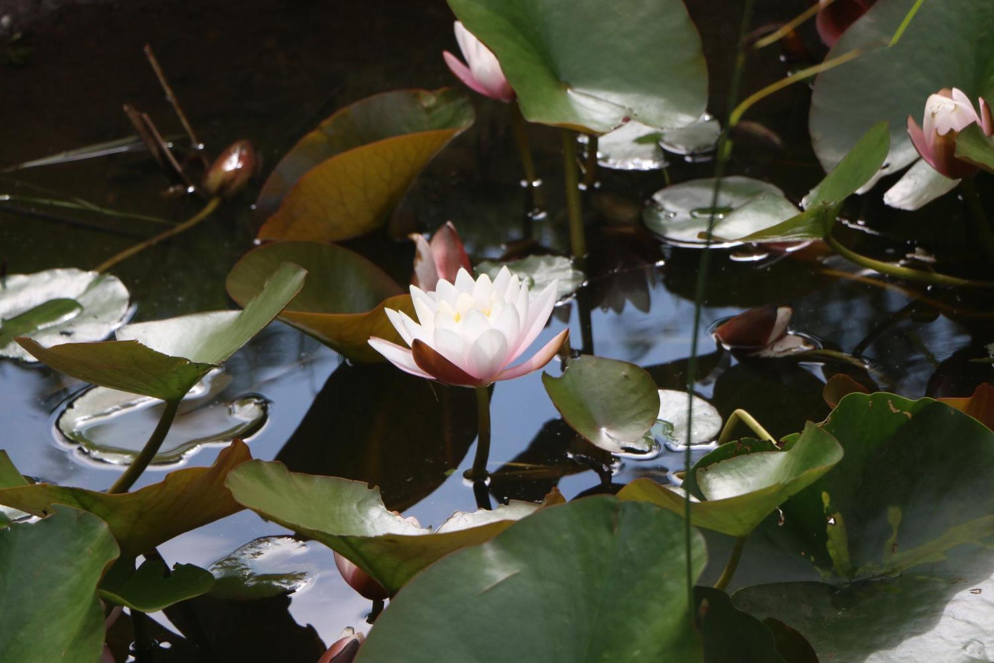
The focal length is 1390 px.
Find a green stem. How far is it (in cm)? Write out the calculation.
Pixel: (572, 195)
Opposite edges: (566, 130), (578, 257)
Size in the image = sqrt((578 - 566)^2 + (257 - 130)^2) = 128 px
Real size ≈ 8.8 cm
Depth = focal length * real size / size in the image = 1390 * 8.8 / 128 = 95.6 cm
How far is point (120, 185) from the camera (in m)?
1.081
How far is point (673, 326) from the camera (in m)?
0.892
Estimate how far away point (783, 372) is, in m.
0.844
